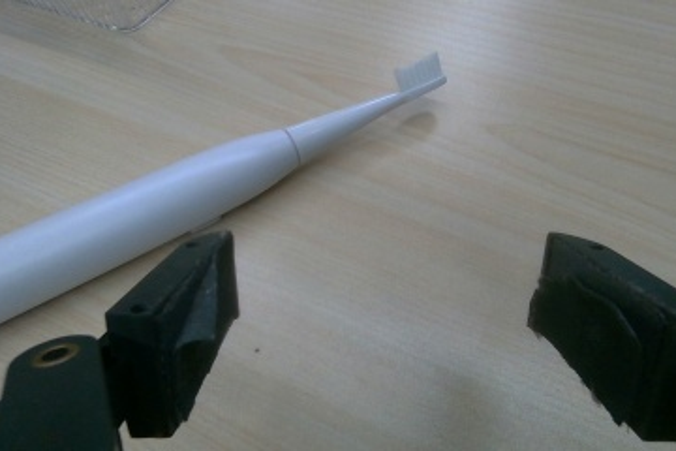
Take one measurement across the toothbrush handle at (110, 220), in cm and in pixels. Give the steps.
True size ≈ 2.5 cm
Endpoints: (99, 196), (129, 259)
Size in the image = √((129 - 99)² + (259 - 196)²) = 70 px
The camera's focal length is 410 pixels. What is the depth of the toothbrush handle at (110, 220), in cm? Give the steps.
Depth = focal length × true size / size in the image = 410 × 2.5 / 70 = 14.6 cm
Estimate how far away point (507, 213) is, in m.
0.160
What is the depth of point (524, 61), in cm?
20.8
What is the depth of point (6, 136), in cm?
19.0
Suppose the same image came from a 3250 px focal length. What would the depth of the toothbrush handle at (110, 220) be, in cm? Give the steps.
Depth = focal length × true size / size in the image = 3250 × 2.5 / 70 = 116.1 cm
